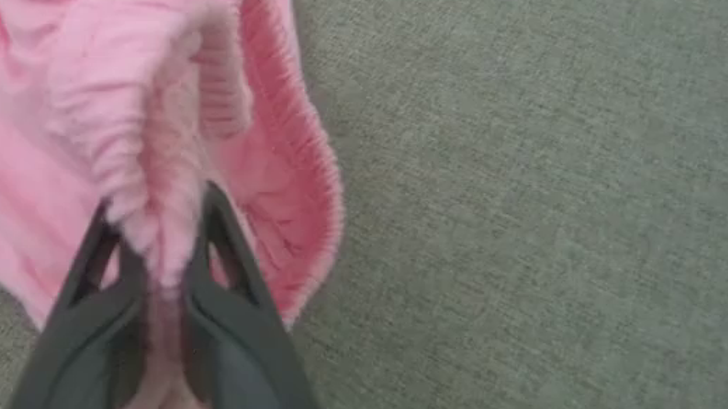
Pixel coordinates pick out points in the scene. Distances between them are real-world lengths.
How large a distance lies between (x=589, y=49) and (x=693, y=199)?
55mm

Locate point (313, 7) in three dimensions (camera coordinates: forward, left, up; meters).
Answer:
(0.230, 0.016, 0.065)

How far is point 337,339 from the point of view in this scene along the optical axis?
17.6 cm

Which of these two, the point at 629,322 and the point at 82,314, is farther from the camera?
the point at 629,322

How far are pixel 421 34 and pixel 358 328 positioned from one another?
10.1 centimetres

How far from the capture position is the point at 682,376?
0.186 meters

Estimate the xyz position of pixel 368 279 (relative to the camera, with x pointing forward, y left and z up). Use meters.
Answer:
(0.184, 0.000, -0.019)

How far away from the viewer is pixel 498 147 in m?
0.209

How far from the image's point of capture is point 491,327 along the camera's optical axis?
184 millimetres

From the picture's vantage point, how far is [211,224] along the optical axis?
8.9 cm

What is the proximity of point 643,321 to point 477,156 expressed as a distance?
55 mm

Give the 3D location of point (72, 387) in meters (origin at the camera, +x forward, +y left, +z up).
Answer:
(0.064, 0.027, -0.018)

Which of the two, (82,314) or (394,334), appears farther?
(394,334)

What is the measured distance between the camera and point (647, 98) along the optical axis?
22.7cm

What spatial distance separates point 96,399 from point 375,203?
0.440ft

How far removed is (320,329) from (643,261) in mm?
82

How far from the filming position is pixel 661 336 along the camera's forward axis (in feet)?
0.621

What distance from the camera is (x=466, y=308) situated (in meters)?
0.185

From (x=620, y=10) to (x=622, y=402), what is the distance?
0.424ft

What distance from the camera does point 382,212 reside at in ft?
0.635
